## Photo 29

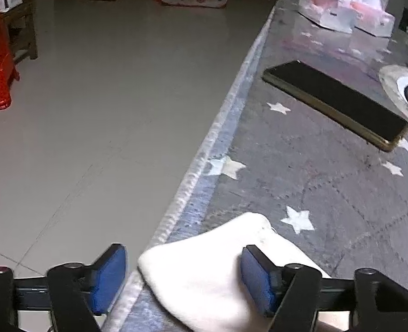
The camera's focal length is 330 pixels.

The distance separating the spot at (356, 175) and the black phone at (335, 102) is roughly 10.6 cm.
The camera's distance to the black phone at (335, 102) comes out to 32.2 cm.
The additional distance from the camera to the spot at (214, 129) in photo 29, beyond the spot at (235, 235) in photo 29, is 9.9 cm.
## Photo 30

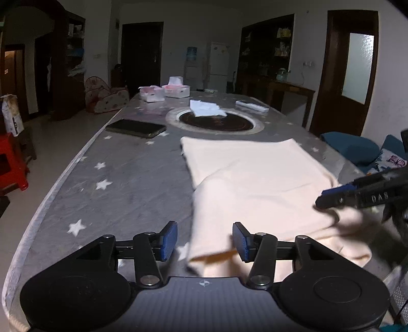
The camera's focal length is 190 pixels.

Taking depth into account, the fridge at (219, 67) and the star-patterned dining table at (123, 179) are 464.1 cm apart.
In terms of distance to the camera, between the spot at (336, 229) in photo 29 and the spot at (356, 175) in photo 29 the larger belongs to the spot at (356, 175) in photo 29.
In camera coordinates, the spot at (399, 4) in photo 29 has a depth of 345.6 cm.
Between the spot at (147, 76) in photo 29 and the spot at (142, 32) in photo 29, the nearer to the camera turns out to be the spot at (147, 76) in photo 29.
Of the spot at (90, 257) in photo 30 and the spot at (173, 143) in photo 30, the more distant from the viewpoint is the spot at (173, 143) in photo 30.
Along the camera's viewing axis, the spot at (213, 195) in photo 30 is 21.9 cm out.
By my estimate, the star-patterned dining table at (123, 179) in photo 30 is 27.7 cm from the camera.
